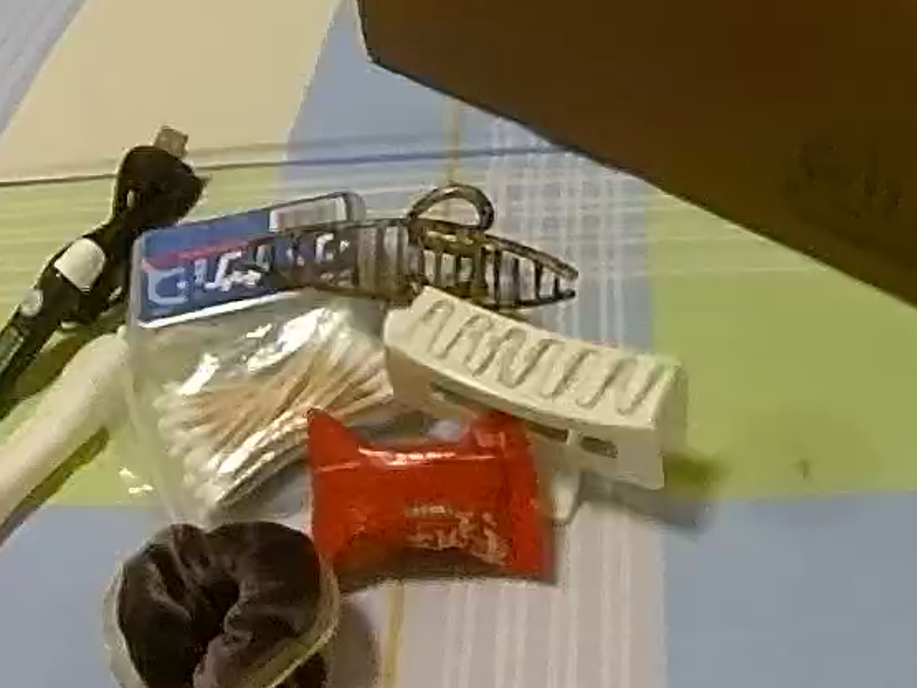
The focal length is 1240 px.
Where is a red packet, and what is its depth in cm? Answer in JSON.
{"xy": [433, 513], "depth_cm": 35.2}
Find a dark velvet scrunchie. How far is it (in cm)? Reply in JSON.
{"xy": [223, 612], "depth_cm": 31.5}
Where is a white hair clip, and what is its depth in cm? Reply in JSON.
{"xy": [537, 374], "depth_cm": 35.7}
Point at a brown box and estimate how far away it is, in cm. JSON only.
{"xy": [729, 83], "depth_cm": 41.7}
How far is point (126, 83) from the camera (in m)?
0.526
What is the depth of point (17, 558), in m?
0.364
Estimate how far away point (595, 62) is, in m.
0.449
